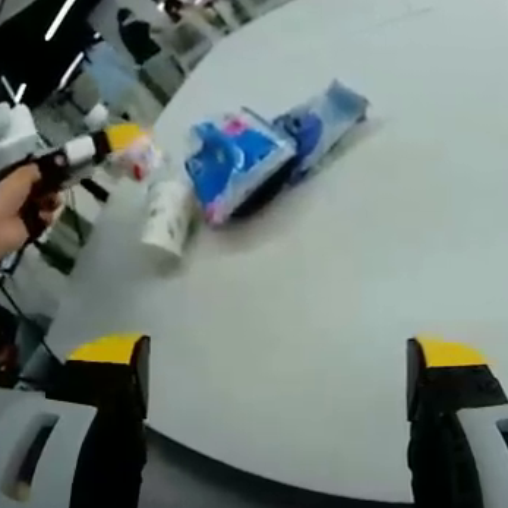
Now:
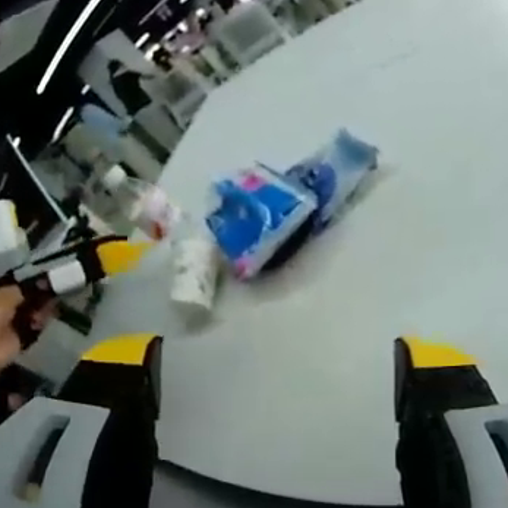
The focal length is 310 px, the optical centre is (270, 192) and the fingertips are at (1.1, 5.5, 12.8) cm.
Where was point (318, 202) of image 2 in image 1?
[297, 150]
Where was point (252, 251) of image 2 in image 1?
[223, 195]
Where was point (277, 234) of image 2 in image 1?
[248, 178]
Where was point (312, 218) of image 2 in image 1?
[289, 167]
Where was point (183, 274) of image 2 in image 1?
[155, 217]
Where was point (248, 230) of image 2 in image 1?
[222, 174]
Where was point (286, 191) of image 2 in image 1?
[266, 136]
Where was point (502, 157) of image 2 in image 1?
[503, 125]
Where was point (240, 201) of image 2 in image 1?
[219, 144]
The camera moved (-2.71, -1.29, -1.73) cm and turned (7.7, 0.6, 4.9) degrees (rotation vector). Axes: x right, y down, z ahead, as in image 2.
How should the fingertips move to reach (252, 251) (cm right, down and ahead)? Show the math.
Same point in image 1: (223, 195)
Lens distortion: small
With the camera's turn undone = (223, 195) rotated by (-7.7, -0.6, -4.9) degrees = (221, 241)
Shift in x = 221 - 252 = -31 px
Pixels from centre = 221 - 270 = -49 px
Depth = (focal length · move right - pixels from centre · move ahead) / shift = (310 · (-2.71) - (-49) · (-1.73)) / (-31) = (-840.1 - 84.77) / (-31) = -924.87 / (-31) = 29.8 cm
Right of the camera = (x - centre x) · depth / focal length = (252 - 270) · 29.8 / 310 = -1.7 cm
Down from the camera = (y - centre y) · depth / focal length = (251 - 192) · 29.8 / 310 = 5.7 cm
From the fingertips = (right, down, depth) - fingertips = (-1.7, 5.7, 29.8) - (1.1, 5.5, 12.8) = (-2.8, 0.2, 17.0) cm
Would closing now pinch that exact spot? no
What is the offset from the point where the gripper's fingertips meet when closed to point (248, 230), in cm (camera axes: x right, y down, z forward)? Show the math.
Same point in image 1: (222, 174)
Lens distortion: small
With the camera's turn undone = (222, 174) rotated by (-7.7, -0.6, -4.9) degrees = (219, 220)
Shift in x = 219 - 248 = -29 px
Pixels from centre = 219 - 270 = -51 px
Depth = (focal length · move right - pixels from centre · move ahead) / shift = (310 · (-2.71) - (-51) · (-1.73)) / (-29) = (-840.1 - 88.23) / (-29) = -928.33 / (-29) = 32.0 cm
Right of the camera = (x - centre x) · depth / focal length = (248 - 270) · 32.0 / 310 = -2.3 cm
Down from the camera = (y - centre y) · depth / focal length = (230 - 192) · 32.0 / 310 = 3.9 cm
From the fingertips = (right, down, depth) - fingertips = (-2.3, 3.9, 32.0) - (1.1, 5.5, 12.8) = (-3.4, -1.6, 19.2) cm
Would closing now pinch that exact spot? no
